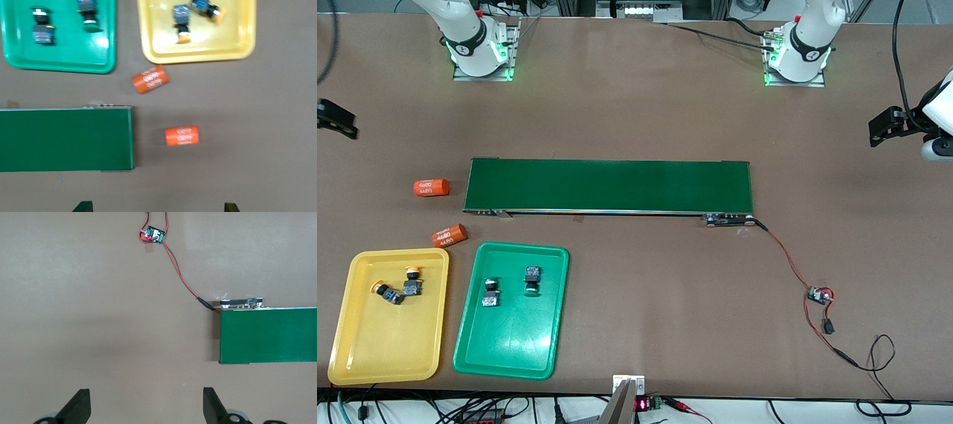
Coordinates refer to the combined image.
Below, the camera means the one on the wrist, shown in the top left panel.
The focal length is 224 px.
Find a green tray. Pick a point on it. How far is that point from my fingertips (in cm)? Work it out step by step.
Where the fingertips would meet: pixel (160, 208), depth ≈ 16.4 cm
Green tray: pixel (59, 60), depth ≈ 54.1 cm
Ahead = object depth - fingertip depth = 54.1 - 16.4 = 37.7 cm
Right of the fingertips ≈ -27.4 cm
Down from the fingertips ≈ -22.2 cm
Total distance = √(ahead² + right² + down²) = √(37.7² + (-27.4)² + (-22.2)²) = 51.6 cm
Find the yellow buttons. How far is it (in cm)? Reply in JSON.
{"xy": [181, 22], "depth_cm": 50.9}
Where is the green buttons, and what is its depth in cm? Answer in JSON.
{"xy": [42, 26], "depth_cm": 50.5}
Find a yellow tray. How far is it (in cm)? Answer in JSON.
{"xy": [220, 44], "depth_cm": 54.9}
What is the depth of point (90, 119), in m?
0.512
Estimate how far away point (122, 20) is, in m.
0.528
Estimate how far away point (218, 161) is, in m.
0.621
